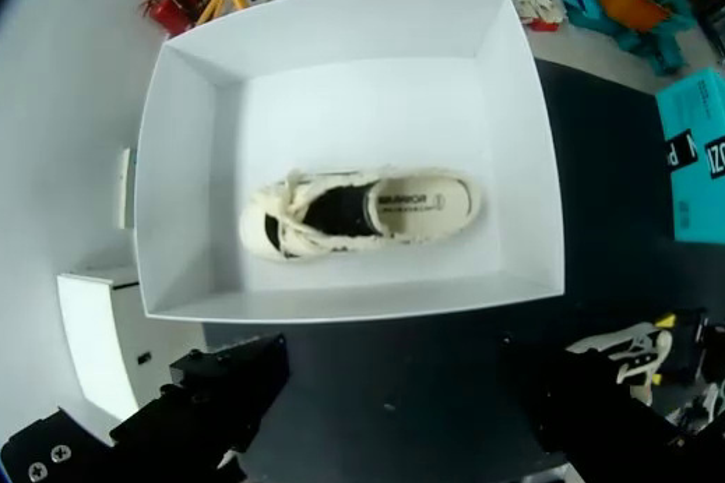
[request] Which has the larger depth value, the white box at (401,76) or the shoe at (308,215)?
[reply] The white box
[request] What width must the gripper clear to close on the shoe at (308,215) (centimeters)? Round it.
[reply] Approx. 7 centimeters
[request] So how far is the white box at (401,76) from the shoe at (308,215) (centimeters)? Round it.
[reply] Approx. 22 centimeters
